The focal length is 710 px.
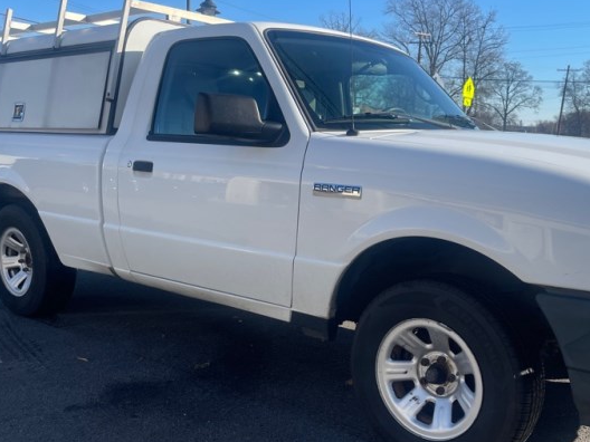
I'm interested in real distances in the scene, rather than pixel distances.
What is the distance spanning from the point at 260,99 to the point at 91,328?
2579mm

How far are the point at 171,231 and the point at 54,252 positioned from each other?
1.63 metres

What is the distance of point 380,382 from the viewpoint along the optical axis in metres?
3.37

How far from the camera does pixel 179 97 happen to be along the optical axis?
443 cm

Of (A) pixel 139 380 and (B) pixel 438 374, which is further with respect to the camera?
(A) pixel 139 380

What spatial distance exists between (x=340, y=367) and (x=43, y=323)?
2491 millimetres

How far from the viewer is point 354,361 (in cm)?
349

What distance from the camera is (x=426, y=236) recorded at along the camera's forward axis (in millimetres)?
3116

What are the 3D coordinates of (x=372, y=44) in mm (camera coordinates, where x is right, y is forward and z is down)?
(517, 4706, -1170)

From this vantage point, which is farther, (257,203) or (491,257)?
(257,203)

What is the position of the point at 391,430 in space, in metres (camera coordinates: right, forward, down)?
(0.46, 3.32, 1.00)

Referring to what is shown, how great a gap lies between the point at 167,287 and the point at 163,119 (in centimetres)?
105

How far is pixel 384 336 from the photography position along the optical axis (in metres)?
3.34

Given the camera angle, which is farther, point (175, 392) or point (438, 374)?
point (175, 392)

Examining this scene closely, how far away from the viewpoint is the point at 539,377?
2965mm

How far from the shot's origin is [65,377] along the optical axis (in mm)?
4478

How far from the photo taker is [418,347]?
129 inches

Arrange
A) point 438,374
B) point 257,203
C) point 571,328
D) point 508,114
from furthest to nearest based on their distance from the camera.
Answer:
point 508,114
point 257,203
point 438,374
point 571,328

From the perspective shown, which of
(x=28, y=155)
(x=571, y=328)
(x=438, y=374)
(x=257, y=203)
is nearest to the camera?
(x=571, y=328)

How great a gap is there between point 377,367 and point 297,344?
5.96 ft

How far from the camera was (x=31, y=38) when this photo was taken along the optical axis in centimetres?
591

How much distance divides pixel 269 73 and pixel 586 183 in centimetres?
184

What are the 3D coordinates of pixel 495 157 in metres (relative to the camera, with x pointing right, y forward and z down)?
(0.87, 3.02, -0.27)
